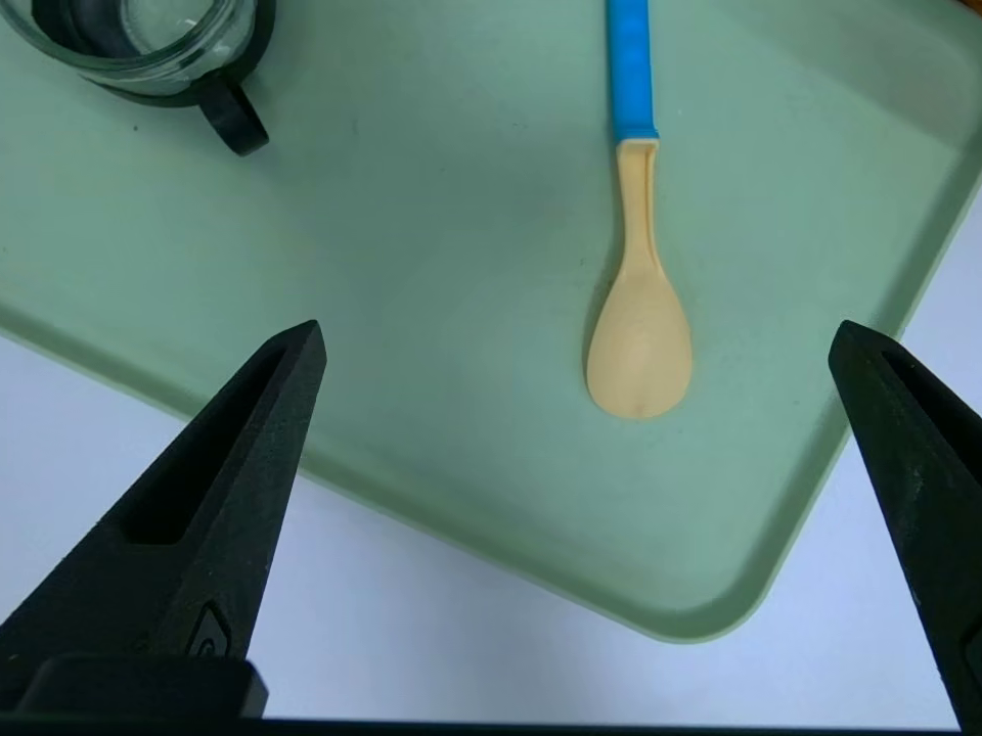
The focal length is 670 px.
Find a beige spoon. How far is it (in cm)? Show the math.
Pixel: (641, 359)
Edges: (639, 139), (639, 417)
Size in the image = 417 - 139 = 278 px
Real size ≈ 10.4 cm
Distance = focal length * real size / size in the image = 670 * 10.4 / 278 = 25.1 cm
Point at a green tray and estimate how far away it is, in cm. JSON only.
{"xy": [64, 211], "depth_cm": 24.1}
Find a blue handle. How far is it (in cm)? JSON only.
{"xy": [628, 85], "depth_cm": 24.1}
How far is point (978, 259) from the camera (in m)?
0.267
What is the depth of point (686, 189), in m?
0.255
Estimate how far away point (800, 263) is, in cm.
26.0
